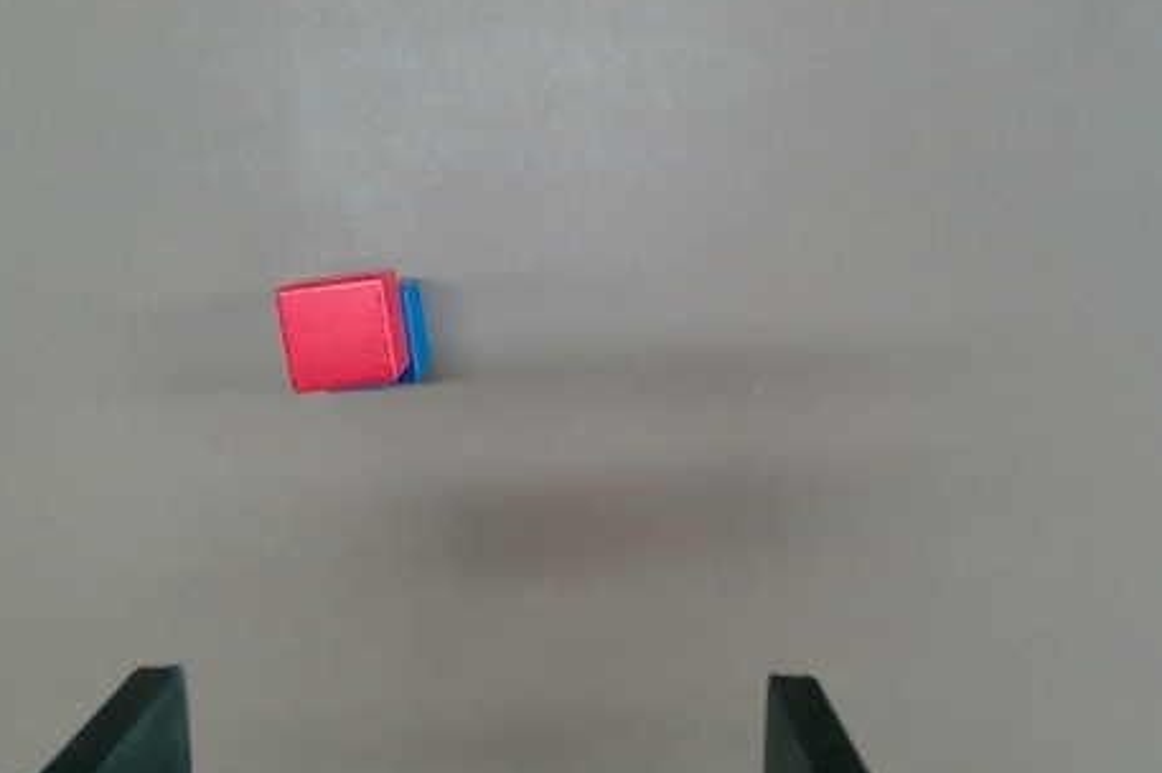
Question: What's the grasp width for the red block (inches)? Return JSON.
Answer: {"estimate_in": 2.2}

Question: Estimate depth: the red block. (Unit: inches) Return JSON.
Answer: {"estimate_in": 17.7}

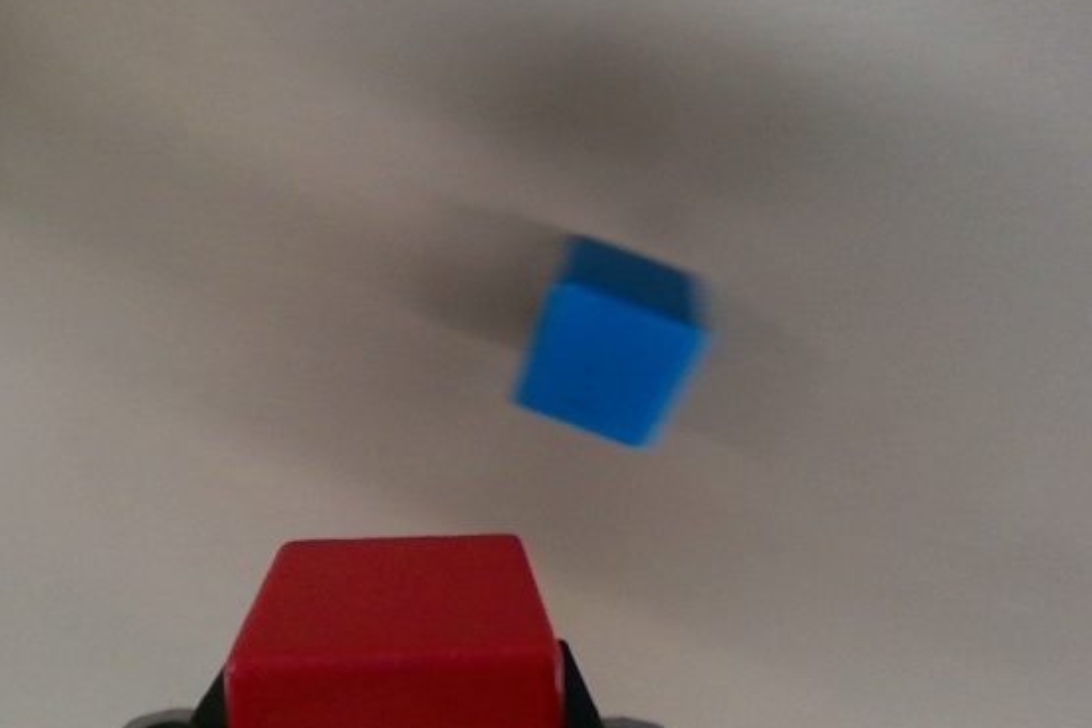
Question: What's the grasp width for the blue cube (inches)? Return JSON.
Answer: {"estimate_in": 2.0}

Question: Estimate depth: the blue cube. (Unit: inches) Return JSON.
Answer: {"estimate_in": 9.7}

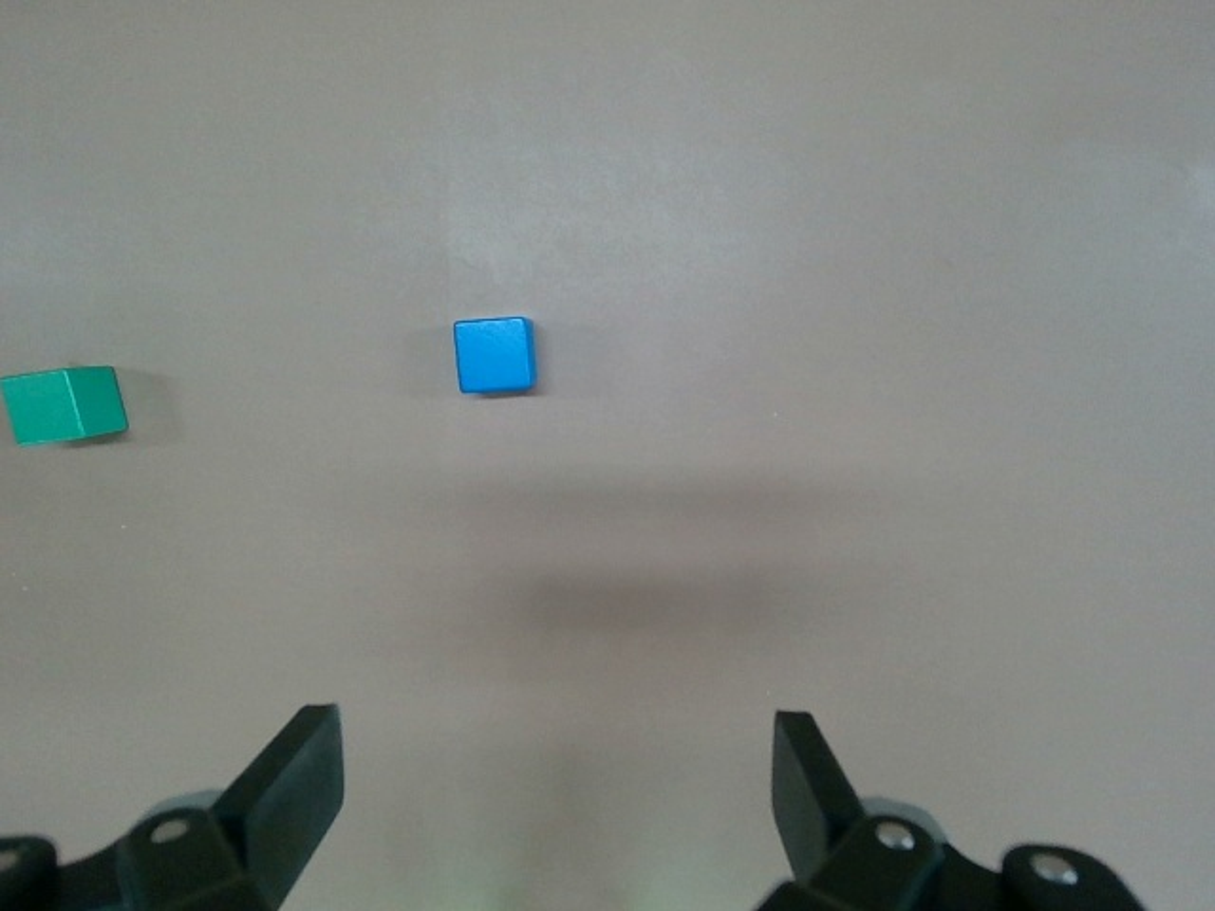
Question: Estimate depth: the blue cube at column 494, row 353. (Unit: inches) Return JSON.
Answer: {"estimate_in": 20.0}

